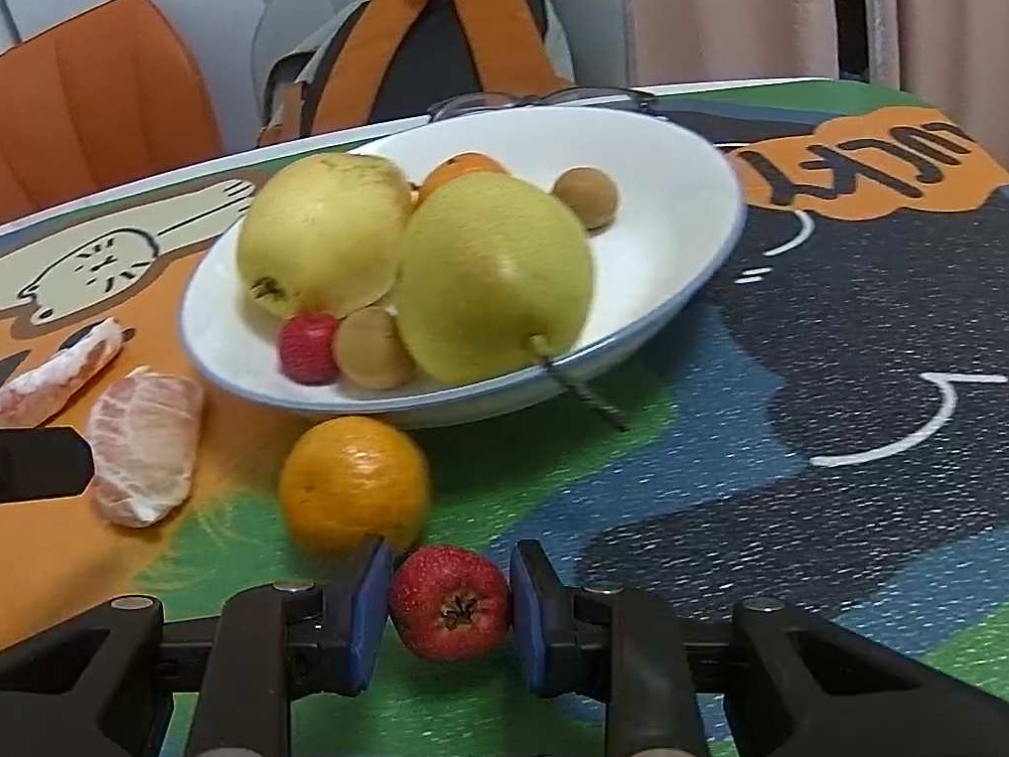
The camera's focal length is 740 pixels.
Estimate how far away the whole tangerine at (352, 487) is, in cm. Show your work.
Actual size ~ 3.9 cm
Opposite edges: (277, 496), (430, 479)
Size in the image = sqrt((430 - 277)**2 + (496 - 479)**2) = 154 px
Depth = focal length * actual size / size in the image = 740 * 3.9 / 154 = 18.7 cm
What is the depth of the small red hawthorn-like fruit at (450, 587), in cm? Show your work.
Actual size ~ 2.1 cm
Opposite edges: (450, 546), (450, 663)
Size in the image = 663 - 546 = 117 px
Depth = focal length * actual size / size in the image = 740 * 2.1 / 117 = 13.3 cm
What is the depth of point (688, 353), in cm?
23.3
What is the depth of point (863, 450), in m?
0.18
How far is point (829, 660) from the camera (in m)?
0.08
